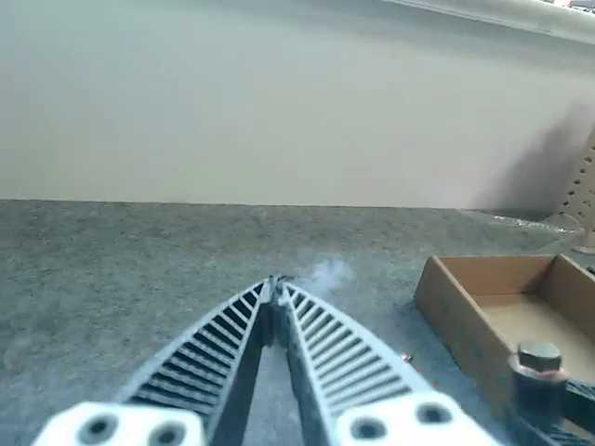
Q1. Which one's nearer, the cardboard box @ [465, 308] or point [456, 241]?
A1. cardboard box @ [465, 308]

Q2. How far into the scene is point [558, 429], counting from the camera in millimetres?
A2. 153

Q3. Which object lies further away from the lens, point [215, 433] or point [440, 192]?
A3. point [440, 192]

Q4. Between point [297, 228] and point [130, 420], which is nearer the lens?
A4. point [130, 420]

Q5. What distance is point [464, 72] from the camera at in millimetres?
A5. 485

Q6. Point [297, 228] from the cardboard box @ [465, 308], distance in millimetres?
A6. 209

